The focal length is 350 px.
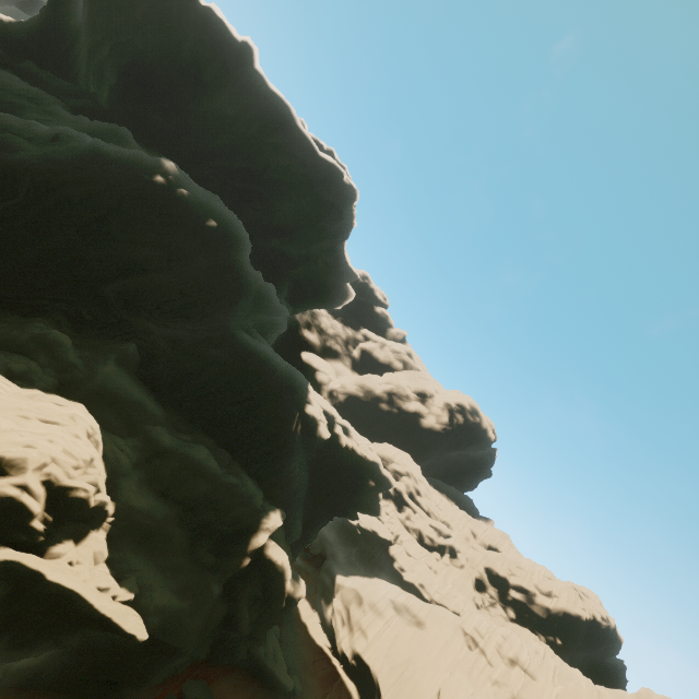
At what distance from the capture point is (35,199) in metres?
20.7

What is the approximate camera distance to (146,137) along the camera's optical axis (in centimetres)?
3731

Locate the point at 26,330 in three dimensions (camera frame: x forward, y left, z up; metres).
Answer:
(19.17, 17.70, 1.05)

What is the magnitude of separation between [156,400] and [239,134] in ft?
108

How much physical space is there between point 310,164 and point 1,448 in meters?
44.9

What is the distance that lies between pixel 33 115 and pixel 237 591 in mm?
42158

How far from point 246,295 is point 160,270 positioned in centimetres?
690

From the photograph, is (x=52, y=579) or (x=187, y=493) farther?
(x=187, y=493)

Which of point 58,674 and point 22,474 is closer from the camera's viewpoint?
point 22,474

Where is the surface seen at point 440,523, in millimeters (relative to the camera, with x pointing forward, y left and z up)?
(58156, -15175, -28987)

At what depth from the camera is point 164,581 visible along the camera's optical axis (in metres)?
17.5

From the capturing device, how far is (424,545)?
5547cm

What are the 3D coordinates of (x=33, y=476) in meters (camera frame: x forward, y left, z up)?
(11.88, 10.74, -4.32)

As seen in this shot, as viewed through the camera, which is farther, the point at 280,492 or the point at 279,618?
the point at 280,492

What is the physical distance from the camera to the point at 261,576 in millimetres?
24688

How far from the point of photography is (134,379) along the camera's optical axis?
24375 mm

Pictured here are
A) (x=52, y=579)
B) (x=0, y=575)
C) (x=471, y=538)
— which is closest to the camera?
(x=0, y=575)

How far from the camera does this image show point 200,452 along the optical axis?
2428 centimetres

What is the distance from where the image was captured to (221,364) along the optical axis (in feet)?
97.5

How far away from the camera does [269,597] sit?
2452 cm

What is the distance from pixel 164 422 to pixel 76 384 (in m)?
6.97

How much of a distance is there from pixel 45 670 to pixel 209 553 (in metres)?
7.77

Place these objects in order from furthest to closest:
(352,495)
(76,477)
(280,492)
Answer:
(352,495), (280,492), (76,477)
